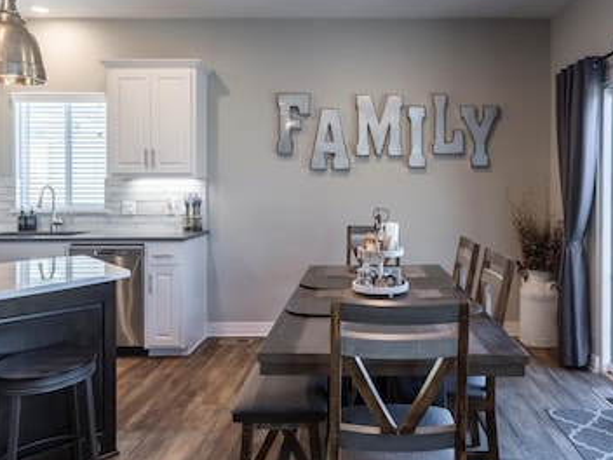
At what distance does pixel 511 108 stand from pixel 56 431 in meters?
4.34

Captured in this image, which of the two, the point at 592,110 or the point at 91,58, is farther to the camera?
the point at 91,58

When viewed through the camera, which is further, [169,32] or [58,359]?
[169,32]

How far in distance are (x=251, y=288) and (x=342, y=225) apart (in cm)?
104

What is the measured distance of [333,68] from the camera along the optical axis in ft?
16.3

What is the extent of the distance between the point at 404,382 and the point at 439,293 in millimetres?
532

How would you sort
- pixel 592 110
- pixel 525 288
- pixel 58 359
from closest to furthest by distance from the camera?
pixel 58 359, pixel 592 110, pixel 525 288

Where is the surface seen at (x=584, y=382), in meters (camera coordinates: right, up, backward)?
(1.99, -1.08, -3.87)

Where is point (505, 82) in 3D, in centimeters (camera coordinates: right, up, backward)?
(186, 137, -489)

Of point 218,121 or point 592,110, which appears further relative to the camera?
point 218,121

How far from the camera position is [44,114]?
17.0ft

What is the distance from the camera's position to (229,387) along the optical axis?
13.0 ft

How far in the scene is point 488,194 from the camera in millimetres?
4976

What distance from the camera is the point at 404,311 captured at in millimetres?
1644

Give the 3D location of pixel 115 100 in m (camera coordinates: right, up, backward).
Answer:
(-1.67, 1.15, -4.76)

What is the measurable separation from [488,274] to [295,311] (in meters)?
1.13

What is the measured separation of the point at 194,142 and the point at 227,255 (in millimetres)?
1118

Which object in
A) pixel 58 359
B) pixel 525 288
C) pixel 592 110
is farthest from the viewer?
pixel 525 288

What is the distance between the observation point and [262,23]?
4.99m

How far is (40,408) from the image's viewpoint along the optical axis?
8.79 feet

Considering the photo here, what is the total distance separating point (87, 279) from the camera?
2.68 metres

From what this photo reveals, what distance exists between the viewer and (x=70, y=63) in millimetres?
5095

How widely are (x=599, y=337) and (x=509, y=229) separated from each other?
1.29 metres
